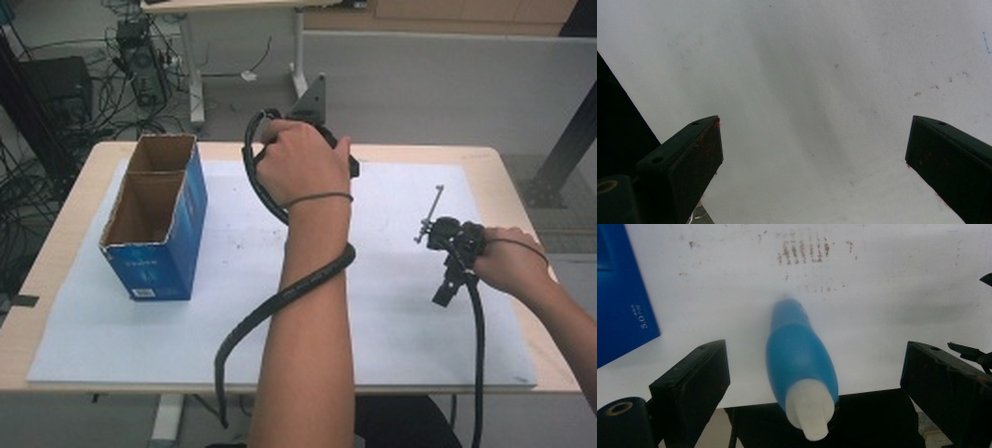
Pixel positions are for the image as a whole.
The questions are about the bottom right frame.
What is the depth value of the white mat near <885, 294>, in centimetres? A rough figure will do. I'd say 32 centimetres.
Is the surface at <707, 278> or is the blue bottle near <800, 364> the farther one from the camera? My answer is the surface at <707, 278>.
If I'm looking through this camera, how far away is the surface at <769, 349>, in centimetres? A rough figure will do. Around 18 centimetres.
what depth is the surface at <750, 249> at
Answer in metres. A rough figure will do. I'd estimate 0.28 metres.
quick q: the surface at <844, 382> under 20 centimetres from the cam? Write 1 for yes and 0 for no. 0
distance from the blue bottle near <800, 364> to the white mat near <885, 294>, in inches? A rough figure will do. 9 inches
